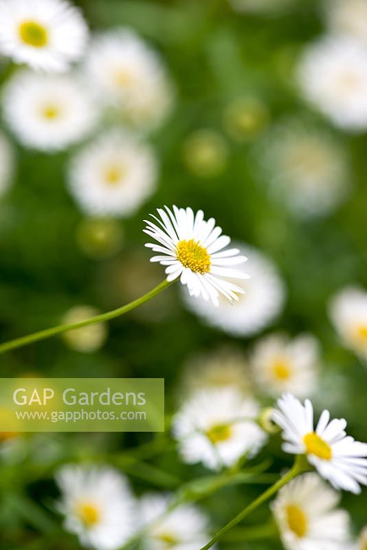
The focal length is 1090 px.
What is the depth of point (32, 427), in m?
0.23
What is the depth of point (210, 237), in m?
0.18
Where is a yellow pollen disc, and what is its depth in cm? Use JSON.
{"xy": [193, 256], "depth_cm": 17.5}
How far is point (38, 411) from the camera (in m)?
0.23
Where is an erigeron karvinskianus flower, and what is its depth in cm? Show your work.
Position in the image: (195, 254)
Endpoints: (152, 216), (238, 295)
Size in pixels = √((238 - 152)² + (295 - 216)²) = 117 px
Physical size ≈ 1.9 cm
Depth = focal length × physical size / size in pixels = 1090 × 1.9 / 117 = 17.7 cm
